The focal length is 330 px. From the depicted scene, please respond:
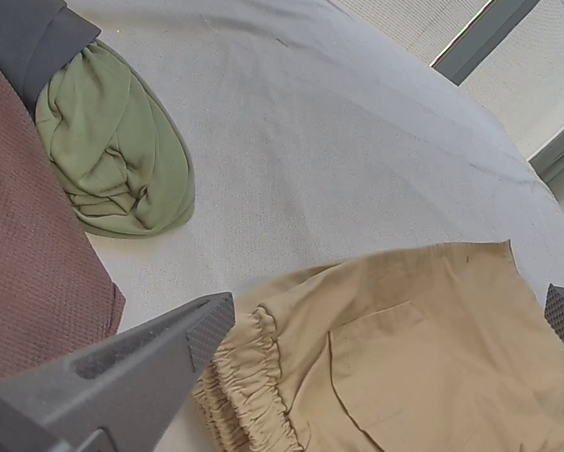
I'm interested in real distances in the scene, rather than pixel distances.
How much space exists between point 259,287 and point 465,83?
1487 mm

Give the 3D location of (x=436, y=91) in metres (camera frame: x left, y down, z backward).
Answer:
(-0.477, -0.412, -0.906)

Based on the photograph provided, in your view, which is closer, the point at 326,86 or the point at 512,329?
the point at 512,329

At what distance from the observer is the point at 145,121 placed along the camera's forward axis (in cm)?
22.7

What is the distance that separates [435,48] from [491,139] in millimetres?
548

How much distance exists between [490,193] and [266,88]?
0.525m

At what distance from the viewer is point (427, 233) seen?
1.306 feet

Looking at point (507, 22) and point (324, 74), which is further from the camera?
point (507, 22)

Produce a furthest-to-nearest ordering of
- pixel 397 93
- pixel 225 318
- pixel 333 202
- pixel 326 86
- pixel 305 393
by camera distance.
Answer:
pixel 397 93 > pixel 326 86 > pixel 333 202 > pixel 305 393 > pixel 225 318

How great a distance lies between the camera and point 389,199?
0.398 metres

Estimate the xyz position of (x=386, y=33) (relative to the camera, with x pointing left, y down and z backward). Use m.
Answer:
(-0.395, -0.764, -1.141)

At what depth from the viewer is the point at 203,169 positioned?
280mm

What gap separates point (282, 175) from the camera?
32.3 centimetres

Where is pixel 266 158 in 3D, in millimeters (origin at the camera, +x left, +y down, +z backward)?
(16, -63, -324)

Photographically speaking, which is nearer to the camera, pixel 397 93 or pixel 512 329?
pixel 512 329

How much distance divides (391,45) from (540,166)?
1350 millimetres

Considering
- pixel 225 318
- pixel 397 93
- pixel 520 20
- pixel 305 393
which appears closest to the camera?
pixel 225 318

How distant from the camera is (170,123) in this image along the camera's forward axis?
9.79 inches

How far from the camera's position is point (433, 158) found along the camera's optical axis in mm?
554

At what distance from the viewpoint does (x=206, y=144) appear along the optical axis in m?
0.293

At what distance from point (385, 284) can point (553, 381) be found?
31.7cm

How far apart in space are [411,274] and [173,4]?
16.38 inches

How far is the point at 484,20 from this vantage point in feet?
3.416
